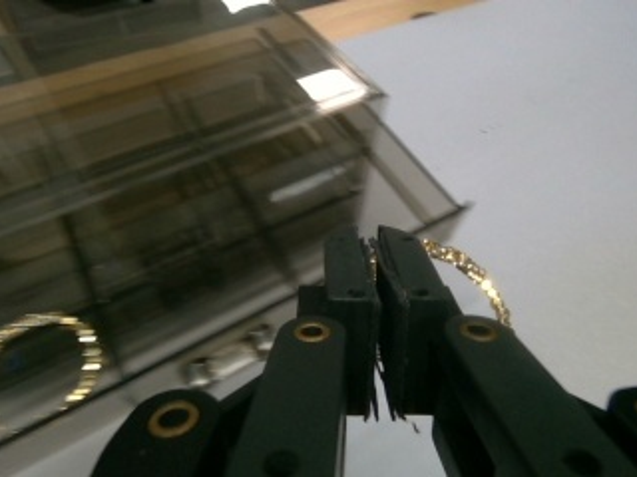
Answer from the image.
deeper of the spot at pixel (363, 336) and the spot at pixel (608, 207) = The spot at pixel (608, 207)
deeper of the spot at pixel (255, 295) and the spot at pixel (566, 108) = The spot at pixel (566, 108)
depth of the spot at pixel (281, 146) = 202 millimetres
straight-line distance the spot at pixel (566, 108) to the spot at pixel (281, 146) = 303 millimetres
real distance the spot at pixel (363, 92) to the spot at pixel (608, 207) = 224 millimetres
